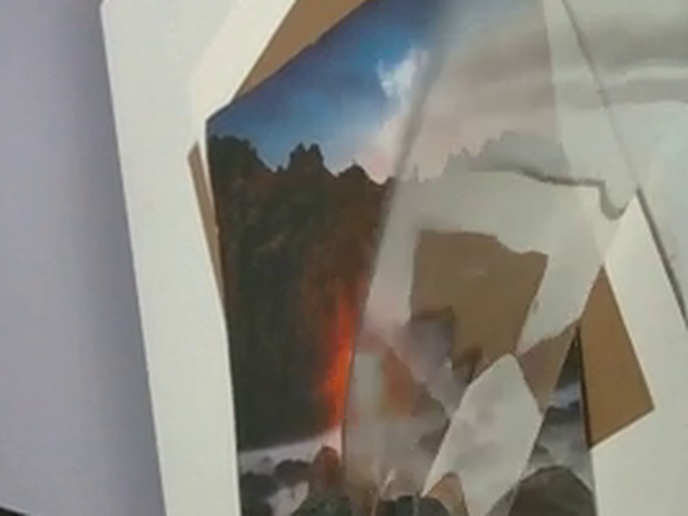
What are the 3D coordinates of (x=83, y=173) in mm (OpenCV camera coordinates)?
(-200, -63, 881)

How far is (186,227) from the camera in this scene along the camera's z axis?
0.735 metres

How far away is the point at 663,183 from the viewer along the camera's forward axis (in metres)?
0.388

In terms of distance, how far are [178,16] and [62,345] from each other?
9.73 inches

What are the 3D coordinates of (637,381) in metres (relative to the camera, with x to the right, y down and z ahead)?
(0.105, 0.044, 0.390)

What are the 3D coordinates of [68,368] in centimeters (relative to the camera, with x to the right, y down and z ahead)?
(-19.9, 8.1, 81.2)

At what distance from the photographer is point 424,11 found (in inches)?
20.24

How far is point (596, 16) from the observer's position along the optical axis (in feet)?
1.382

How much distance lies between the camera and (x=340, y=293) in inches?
22.33

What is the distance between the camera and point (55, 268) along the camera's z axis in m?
0.837

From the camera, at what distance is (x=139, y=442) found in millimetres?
817

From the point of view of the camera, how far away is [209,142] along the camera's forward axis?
707 mm

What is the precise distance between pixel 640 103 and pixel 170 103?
430 mm

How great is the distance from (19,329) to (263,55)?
29.3 cm

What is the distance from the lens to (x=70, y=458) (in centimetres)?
78.7

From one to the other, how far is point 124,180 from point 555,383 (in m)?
0.487
